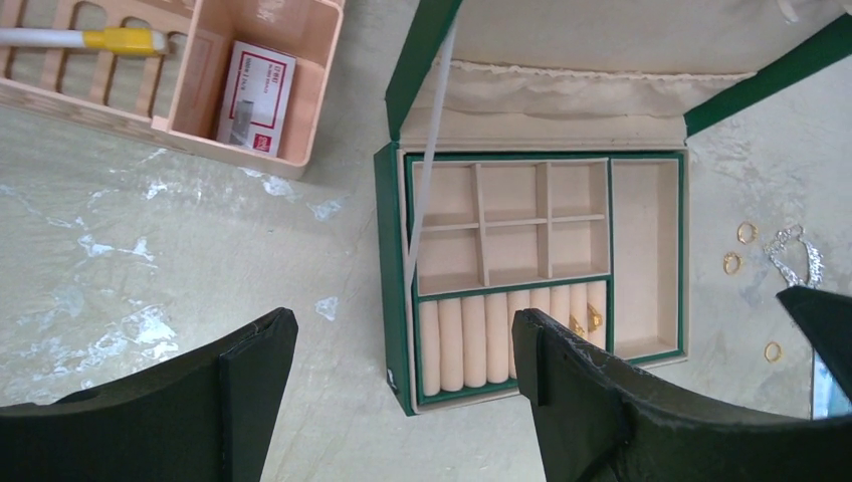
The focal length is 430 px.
How far forward of the tool tip is the tan desk organizer located at <149, 99>, along the tool axis? Answer in a sentence.
Answer: The along-axis distance from the fingertips to the tan desk organizer located at <149, 99> works out to 16.2 centimetres.
How far must you still advance to be level with the small red-and-white carton located at <261, 69>? Answer in a sentence.
Answer: Projected onto the approach axis, the distance from the fingertips to the small red-and-white carton located at <261, 69> comes to 17.9 centimetres.
Tell me whether the green jewelry box located at <552, 233> is left or right of the end effector. Answer in a sentence.
Answer: The lateral correction needed for the green jewelry box located at <552, 233> is to the right.
Robot self-check: advance 5.8 centimetres in gripper direction; still short of the green jewelry box located at <552, 233>?
Answer: Yes
How much lateral travel brings the tool tip in line with the small red-and-white carton located at <261, 69>? Answer in a sentence.
Answer: Centering the tool tip on the small red-and-white carton located at <261, 69> calls for a sideways translation of 9.8 centimetres to the left.
How far left or right should I steer the arm to line up with the tan desk organizer located at <149, 99>? Answer in a sentence.
Answer: The left/right gap between the gripper fingers and the tan desk organizer located at <149, 99> measures 16.6 centimetres to the left.
